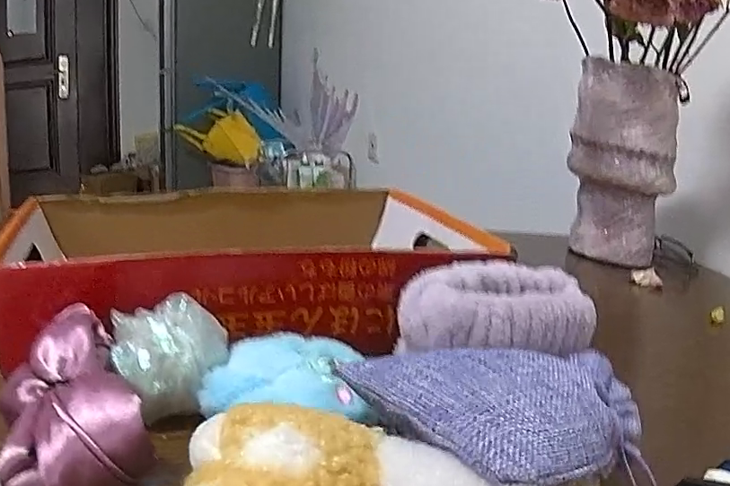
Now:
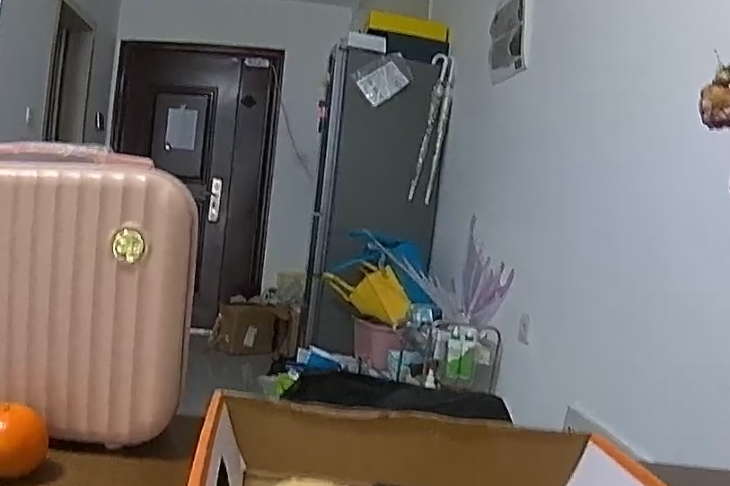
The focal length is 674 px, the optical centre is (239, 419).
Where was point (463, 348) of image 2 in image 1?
[314, 173]
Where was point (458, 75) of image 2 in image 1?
out of view
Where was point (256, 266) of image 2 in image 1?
[112, 134]
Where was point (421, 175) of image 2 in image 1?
[262, 19]
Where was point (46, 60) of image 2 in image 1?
out of view
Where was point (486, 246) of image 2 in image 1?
[329, 76]
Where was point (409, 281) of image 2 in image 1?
[258, 120]
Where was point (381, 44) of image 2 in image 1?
out of view
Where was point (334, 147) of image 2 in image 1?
[171, 5]
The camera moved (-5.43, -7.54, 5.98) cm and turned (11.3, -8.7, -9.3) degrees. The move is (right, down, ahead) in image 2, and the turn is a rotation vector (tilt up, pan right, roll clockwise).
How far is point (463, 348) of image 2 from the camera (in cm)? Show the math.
Match in image 1: (314, 173)
Lens distortion: too large to triangulate
Estimated depth: about 192.6 cm
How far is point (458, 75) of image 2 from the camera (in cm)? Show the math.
Match in image 1: out of view, so can't triangulate
Estimated depth: about 259.4 cm
